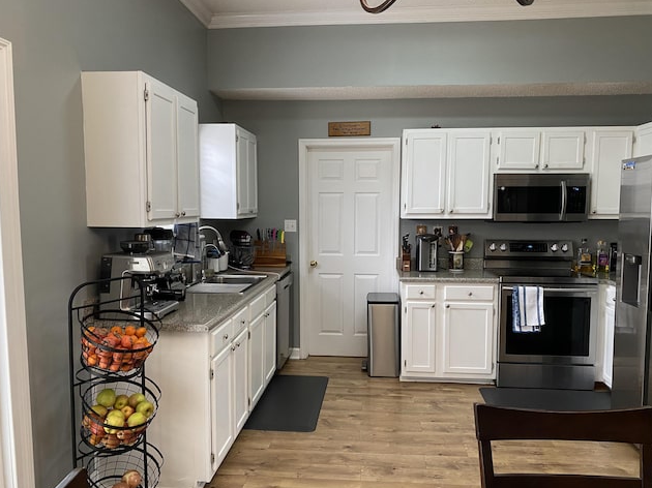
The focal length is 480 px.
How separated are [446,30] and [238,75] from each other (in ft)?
5.81

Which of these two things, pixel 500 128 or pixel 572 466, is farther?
pixel 500 128

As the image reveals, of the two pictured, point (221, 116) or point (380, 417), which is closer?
point (380, 417)

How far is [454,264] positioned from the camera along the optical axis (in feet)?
14.1

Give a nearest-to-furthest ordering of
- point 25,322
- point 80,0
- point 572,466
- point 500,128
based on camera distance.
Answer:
1. point 25,322
2. point 80,0
3. point 572,466
4. point 500,128

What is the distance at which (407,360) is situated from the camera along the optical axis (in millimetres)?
4042

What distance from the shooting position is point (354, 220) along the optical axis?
15.4 feet

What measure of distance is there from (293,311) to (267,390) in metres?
1.01

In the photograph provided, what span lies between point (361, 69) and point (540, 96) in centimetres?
166

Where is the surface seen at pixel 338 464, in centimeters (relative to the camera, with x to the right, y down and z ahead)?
(8, 129, 280)

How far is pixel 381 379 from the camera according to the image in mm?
4151

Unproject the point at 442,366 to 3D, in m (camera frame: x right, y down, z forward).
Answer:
(0.98, 1.03, 4.03)

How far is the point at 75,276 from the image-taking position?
2266 millimetres

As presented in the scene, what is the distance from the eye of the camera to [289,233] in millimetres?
4677

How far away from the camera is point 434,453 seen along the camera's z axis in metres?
2.93

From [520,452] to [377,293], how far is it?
1927mm

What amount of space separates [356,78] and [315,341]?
253 centimetres

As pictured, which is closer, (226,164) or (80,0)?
(80,0)

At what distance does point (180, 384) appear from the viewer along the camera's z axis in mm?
2406

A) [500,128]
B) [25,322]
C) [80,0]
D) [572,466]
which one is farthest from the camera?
[500,128]

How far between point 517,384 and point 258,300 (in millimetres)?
2269

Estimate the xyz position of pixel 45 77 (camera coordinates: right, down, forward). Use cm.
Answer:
(-120, -71, 205)

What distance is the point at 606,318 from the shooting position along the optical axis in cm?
384
